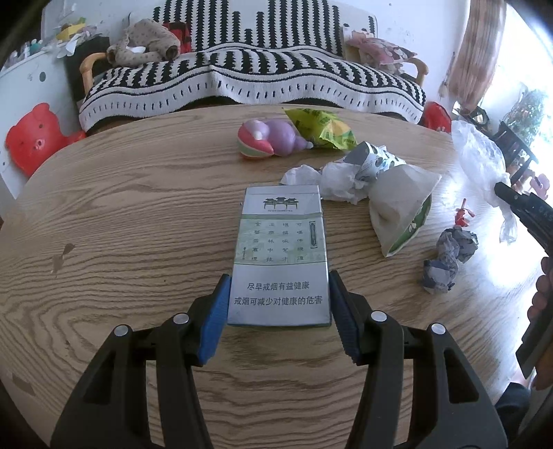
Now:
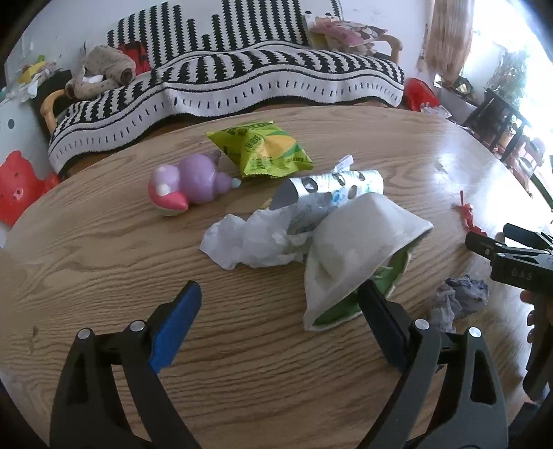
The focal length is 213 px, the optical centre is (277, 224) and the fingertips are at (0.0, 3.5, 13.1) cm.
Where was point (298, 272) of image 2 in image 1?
[353, 208]
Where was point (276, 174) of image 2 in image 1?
[337, 146]
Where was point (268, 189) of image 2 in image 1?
[326, 157]
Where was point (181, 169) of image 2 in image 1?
[270, 126]
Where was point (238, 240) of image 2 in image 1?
[314, 181]
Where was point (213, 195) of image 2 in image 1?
[292, 150]
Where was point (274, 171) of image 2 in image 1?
[335, 144]
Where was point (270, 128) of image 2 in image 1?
[333, 115]
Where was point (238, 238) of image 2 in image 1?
[313, 179]
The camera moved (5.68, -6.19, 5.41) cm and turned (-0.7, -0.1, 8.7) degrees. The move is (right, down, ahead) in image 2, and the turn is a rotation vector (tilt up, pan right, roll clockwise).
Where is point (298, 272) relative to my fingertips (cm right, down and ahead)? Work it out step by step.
In image 1: (353, 208)
Lens distortion: small
Without the rotation = (353, 208) rotated by (0.7, 0.1, -8.7) degrees = (350, 194)
Disparity in y = 194 - 272 = -78 px
Pixels from centre = 194 - 224 = -30 px
Depth = (focal length * move down - pixels from centre * move ahead) / disparity = (213 * (-6.19) - (-30) * 5.41) / (-78) = (-1318.47 - (-162.3)) / (-78) = -1156.17 / (-78) = 14.8 cm
Right of the camera = (x - centre x) * depth / focal length = (298 - 277) * 14.8 / 213 = 1.5 cm
Down from the camera = (y - centre y) * depth / focal length = (272 - 224) * 14.8 / 213 = 3.3 cm
From the fingertips = (right, down, depth) - fingertips = (1.5, 3.3, 14.8) - (0.0, 3.5, 13.1) = (1.5, -0.2, 1.7) cm
Between the fingers? no
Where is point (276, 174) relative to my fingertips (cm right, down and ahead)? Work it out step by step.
In image 1: (337, 146)
Lens distortion: too large to triangulate
Estimated depth: about 18.0 cm
Right of the camera = (x - centre x) * depth / focal length = (276 - 277) * 18.0 / 213 = -0.1 cm
Down from the camera = (y - centre y) * depth / focal length = (174 - 224) * 18.0 / 213 = -4.2 cm
From the fingertips = (right, down, depth) - fingertips = (-0.1, -4.2, 18.0) - (0.0, 3.5, 13.1) = (-0.1, -7.7, 4.9) cm
Between the fingers? no
